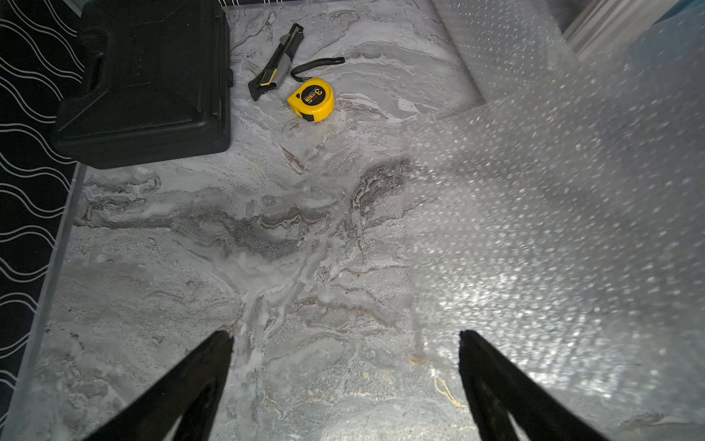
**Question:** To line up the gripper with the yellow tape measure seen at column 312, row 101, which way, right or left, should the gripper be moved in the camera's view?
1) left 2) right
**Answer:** 1) left

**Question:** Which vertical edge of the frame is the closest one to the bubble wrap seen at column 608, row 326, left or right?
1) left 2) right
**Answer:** 2) right

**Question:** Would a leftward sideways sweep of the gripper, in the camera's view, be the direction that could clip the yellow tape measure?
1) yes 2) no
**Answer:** 1) yes

